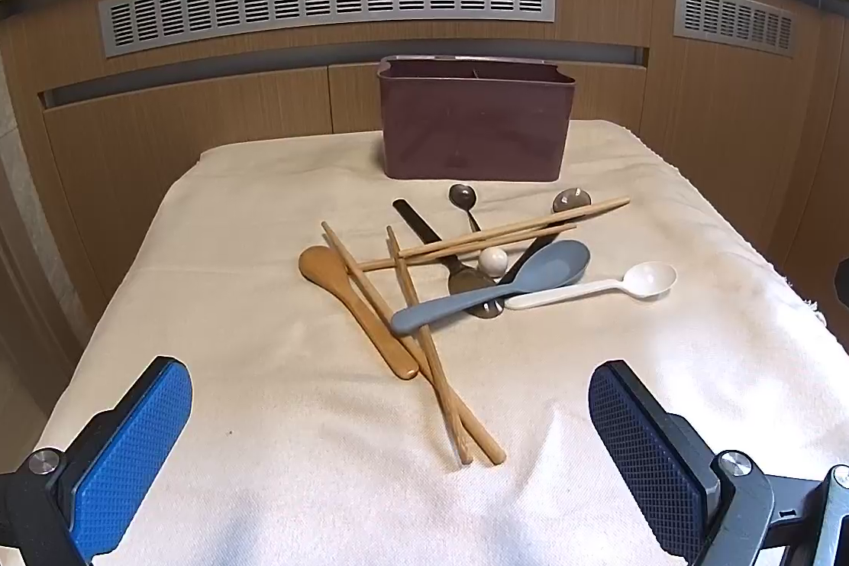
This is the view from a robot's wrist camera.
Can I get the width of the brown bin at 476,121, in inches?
7.1
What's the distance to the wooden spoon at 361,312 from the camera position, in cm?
29.5
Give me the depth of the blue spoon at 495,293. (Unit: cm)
29.5
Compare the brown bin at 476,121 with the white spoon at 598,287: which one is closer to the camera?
white spoon
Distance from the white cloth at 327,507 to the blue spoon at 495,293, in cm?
17.0
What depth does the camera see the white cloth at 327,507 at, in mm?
180
